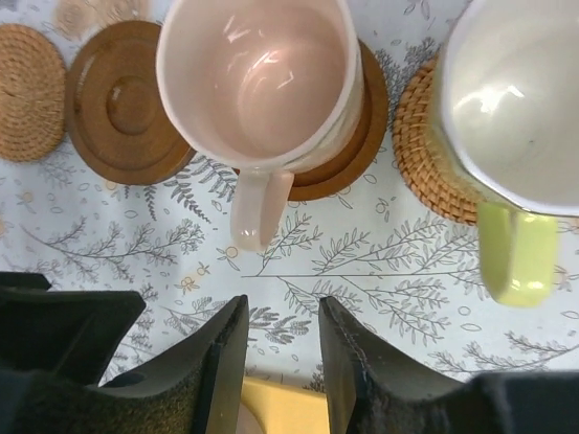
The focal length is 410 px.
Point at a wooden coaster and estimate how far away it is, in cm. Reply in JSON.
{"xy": [121, 133], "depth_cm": 28.6}
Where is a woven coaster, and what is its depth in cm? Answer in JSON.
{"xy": [15, 70], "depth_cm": 30.3}
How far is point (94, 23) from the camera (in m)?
0.289
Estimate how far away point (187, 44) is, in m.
0.188
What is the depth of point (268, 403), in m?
0.290
